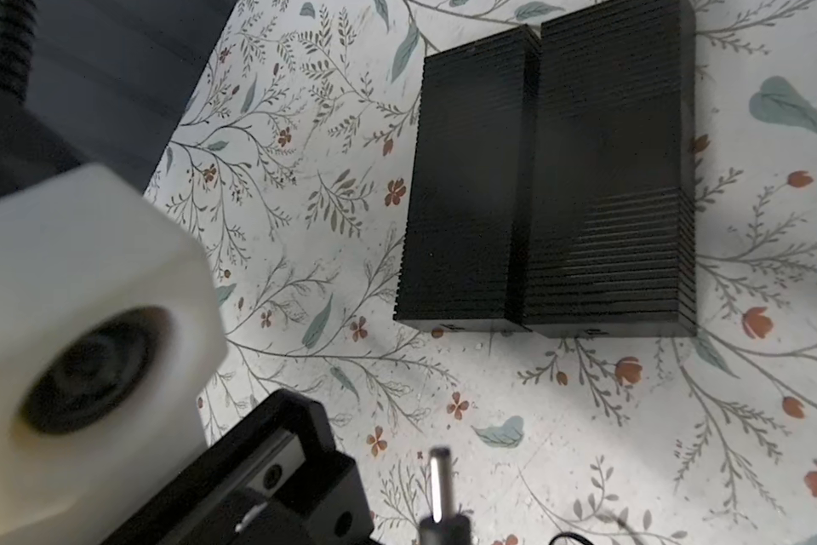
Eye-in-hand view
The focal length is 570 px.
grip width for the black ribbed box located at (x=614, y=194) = 0.07 metres
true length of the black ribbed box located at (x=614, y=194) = 0.14 metres
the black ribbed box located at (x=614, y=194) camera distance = 0.24 metres
